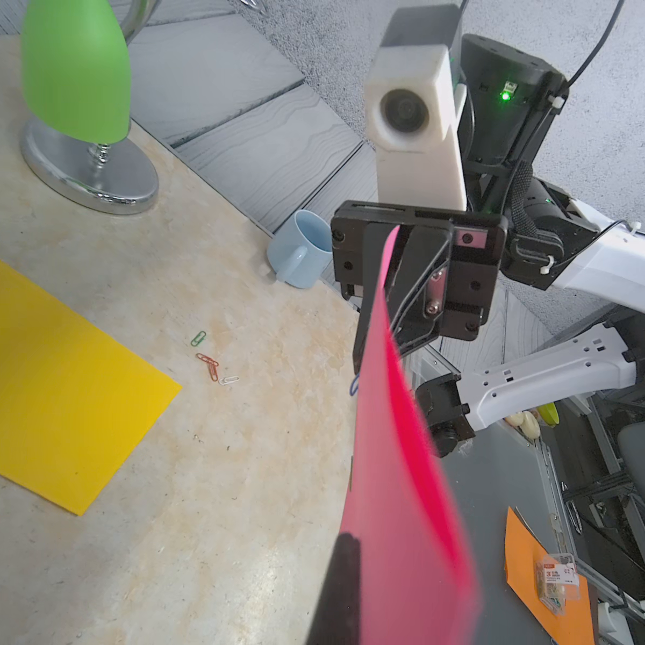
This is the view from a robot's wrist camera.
Relative to the TCP, is the loose clips at <212, 363> off to the right?
[A] No [B] Yes
Answer: A
how far do the fingers have to go forward to get to the loose clips at <212, 363>
[A] 14.0 cm [B] 31.8 cm [C] 21.1 cm [D] 9.3 cm
Answer: B
